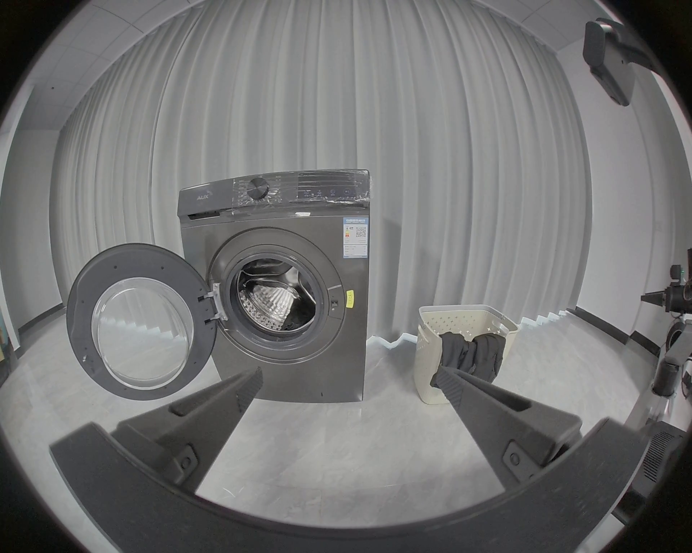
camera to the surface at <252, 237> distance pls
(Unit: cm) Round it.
50
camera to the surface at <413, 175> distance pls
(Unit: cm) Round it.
85
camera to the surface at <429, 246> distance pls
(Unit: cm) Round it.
95
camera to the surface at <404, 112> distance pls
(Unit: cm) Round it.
71
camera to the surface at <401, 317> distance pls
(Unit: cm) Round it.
106
